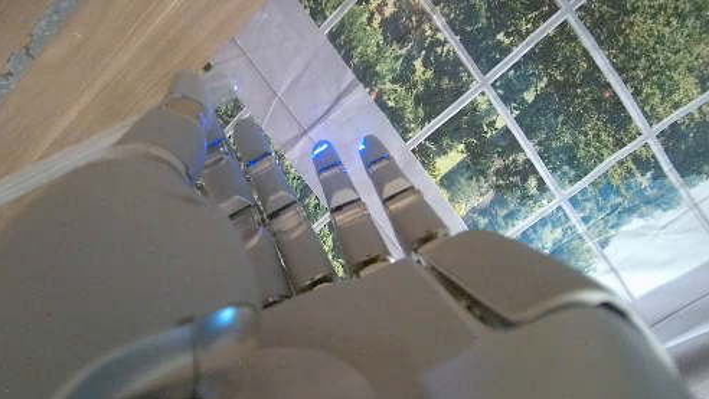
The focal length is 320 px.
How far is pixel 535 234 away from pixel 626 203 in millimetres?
123

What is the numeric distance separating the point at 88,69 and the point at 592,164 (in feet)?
2.038

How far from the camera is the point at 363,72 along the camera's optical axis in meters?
0.466

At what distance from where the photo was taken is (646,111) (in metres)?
0.488

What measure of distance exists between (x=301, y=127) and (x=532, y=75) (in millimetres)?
322

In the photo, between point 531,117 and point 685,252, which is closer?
point 531,117

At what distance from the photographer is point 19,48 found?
19.4 centimetres

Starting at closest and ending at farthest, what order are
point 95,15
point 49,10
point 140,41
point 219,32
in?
1. point 49,10
2. point 95,15
3. point 140,41
4. point 219,32

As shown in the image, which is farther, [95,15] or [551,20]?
[551,20]

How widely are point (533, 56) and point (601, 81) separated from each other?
9.2 centimetres

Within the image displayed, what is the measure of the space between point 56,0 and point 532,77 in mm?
520

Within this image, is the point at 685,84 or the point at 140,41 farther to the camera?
the point at 685,84

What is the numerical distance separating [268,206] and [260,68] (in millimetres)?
391

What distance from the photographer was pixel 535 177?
1.656ft

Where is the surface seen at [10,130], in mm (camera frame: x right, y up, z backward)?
(-302, 56, -246)

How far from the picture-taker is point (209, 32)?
0.381 meters

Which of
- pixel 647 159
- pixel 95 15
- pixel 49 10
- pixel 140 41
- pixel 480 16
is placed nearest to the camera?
pixel 49 10

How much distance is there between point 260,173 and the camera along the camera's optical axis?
0.133 m

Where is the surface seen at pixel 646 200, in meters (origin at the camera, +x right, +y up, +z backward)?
(0.405, -0.003, -0.517)

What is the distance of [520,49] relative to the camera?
470mm

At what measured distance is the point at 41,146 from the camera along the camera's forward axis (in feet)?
0.979

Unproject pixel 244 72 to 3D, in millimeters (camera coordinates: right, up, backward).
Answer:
(-164, 170, -458)

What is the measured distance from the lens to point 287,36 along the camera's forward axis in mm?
451
